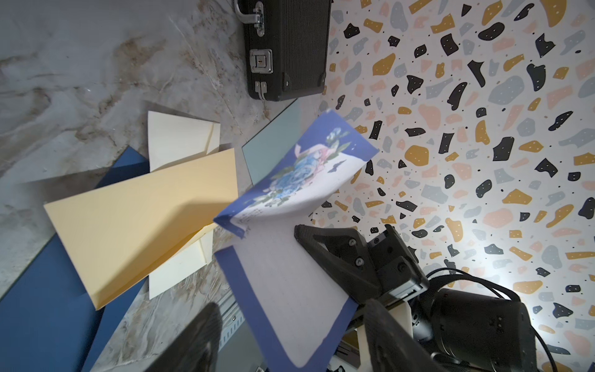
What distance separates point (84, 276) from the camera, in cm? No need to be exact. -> approx. 19 cm
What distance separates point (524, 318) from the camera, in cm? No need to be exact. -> approx. 17 cm
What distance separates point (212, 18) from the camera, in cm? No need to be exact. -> approx. 26 cm
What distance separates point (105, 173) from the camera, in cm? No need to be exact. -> approx. 21 cm
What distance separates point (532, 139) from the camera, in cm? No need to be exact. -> approx. 49 cm
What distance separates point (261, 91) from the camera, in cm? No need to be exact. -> approx. 33 cm
